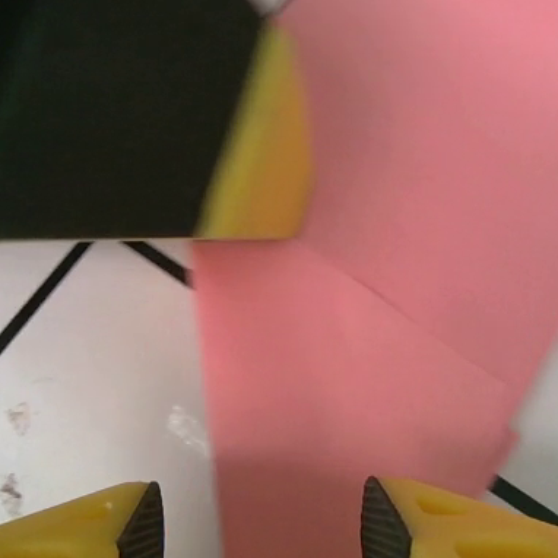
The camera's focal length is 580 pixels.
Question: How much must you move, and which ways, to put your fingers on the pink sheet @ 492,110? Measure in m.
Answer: right by 0.062 meters; up by 0.049 meters; forward by 0.092 meters

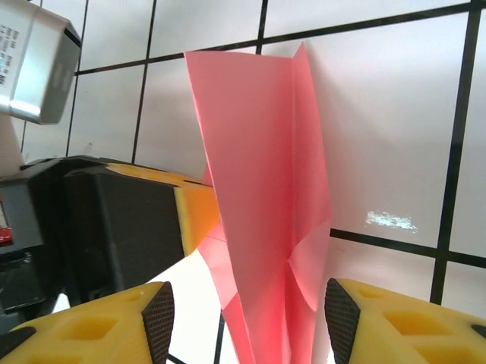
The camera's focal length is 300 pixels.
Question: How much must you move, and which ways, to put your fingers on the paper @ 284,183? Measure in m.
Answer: right by 0.018 meters; up by 0.006 meters; forward by 0.066 meters

